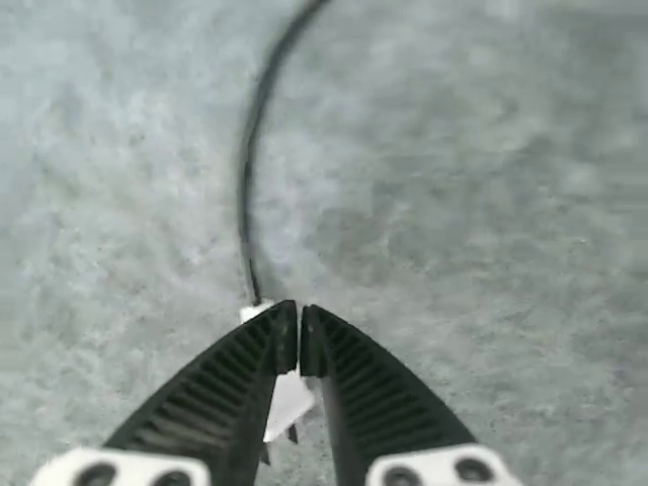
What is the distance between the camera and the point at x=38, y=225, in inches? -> 5.1 inches.
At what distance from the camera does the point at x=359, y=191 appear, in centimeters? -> 12.5 centimeters.
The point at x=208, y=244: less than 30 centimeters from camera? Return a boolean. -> True
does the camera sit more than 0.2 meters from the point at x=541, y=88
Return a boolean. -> False
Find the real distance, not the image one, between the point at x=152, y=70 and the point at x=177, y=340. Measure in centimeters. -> 8.1 centimeters.
